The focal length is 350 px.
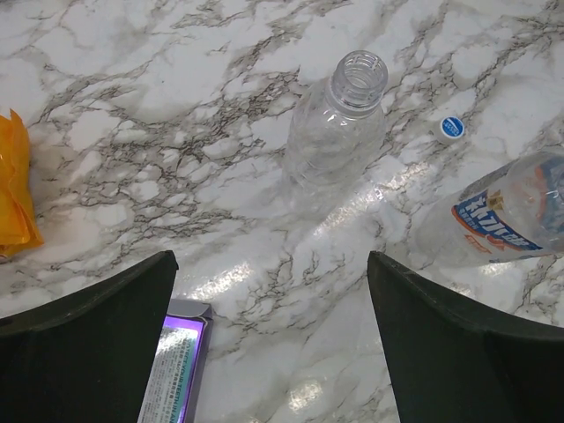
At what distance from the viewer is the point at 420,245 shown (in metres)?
0.372

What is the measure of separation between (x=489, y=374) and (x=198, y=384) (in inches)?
11.97

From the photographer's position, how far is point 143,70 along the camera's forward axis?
400 millimetres

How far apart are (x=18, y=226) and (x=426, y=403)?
1.167ft

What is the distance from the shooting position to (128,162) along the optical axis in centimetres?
37.3

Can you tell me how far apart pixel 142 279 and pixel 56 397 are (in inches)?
1.82

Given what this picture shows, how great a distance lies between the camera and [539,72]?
0.432 metres

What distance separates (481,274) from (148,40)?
466 mm

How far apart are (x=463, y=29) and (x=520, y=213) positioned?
13.05 inches

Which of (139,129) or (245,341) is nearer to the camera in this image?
(245,341)

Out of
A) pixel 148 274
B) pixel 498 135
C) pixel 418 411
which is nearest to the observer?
pixel 418 411

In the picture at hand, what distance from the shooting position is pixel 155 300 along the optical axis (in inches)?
5.09

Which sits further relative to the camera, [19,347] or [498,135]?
[498,135]

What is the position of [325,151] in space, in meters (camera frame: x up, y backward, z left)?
(0.040, -0.215, -0.026)

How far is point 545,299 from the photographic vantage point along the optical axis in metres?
0.366

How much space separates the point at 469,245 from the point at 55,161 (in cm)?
41.9

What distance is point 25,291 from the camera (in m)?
0.336

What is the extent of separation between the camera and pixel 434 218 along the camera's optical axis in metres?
0.341

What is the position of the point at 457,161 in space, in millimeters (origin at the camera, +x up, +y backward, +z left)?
(63, -397, -201)

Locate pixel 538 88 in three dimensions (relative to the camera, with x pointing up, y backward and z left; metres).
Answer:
(0.159, -0.427, -0.319)

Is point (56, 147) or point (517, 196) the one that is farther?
point (56, 147)

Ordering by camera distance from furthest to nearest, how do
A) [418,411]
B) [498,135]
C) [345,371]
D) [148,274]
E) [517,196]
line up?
1. [498,135]
2. [345,371]
3. [517,196]
4. [148,274]
5. [418,411]

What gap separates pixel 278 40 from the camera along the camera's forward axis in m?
0.421
